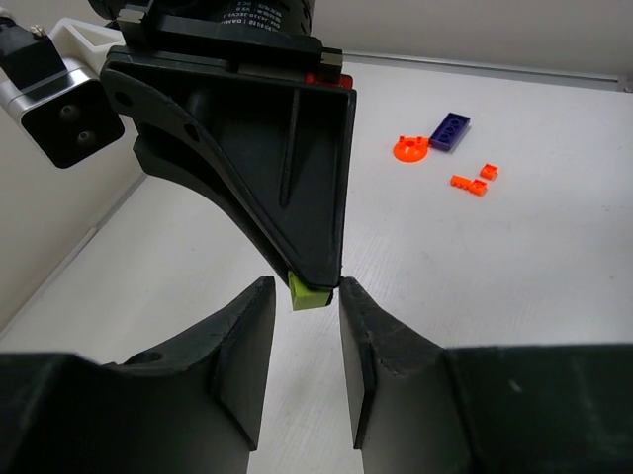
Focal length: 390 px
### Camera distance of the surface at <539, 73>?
604 millimeters

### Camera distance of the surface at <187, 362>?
68 millimeters

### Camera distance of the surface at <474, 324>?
384 millimeters

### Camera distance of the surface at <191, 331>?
92 millimeters

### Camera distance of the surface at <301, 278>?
141 millimeters

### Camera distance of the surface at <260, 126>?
160 millimeters

